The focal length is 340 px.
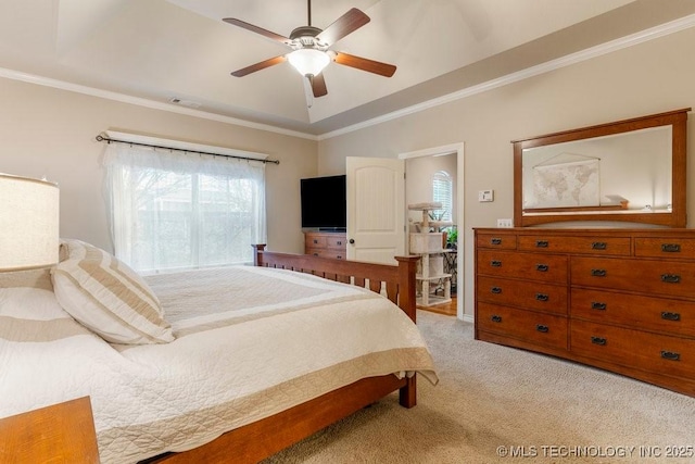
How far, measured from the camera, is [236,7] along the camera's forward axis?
2.89 metres

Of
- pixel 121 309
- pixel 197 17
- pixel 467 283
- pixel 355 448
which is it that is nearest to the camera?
pixel 121 309

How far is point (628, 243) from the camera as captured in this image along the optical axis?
7.85ft

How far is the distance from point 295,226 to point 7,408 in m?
4.59

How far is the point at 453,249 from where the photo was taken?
570 cm

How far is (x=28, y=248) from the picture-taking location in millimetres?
714

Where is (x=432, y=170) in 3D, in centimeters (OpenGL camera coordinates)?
(151, 110, -602)

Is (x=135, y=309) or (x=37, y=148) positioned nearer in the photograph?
(x=135, y=309)

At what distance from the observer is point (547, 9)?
8.23 feet

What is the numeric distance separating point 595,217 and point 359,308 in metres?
2.38

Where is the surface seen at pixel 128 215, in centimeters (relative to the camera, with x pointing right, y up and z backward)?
(-242, 18, -375)

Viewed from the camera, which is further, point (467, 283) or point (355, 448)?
point (467, 283)

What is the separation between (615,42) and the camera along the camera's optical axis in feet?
9.04

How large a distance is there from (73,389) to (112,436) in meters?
0.18

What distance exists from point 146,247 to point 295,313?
310cm

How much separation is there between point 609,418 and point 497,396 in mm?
586

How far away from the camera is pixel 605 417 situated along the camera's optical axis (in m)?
1.95

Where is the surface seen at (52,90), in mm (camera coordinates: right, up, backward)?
(-2970, 1422, -3412)

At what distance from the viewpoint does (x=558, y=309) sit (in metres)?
2.74

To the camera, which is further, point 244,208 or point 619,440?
point 244,208

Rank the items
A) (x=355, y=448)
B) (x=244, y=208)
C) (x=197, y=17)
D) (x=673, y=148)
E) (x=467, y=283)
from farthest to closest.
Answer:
(x=244, y=208)
(x=467, y=283)
(x=197, y=17)
(x=673, y=148)
(x=355, y=448)

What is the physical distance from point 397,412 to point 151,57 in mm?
3785

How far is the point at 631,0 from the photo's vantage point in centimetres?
224
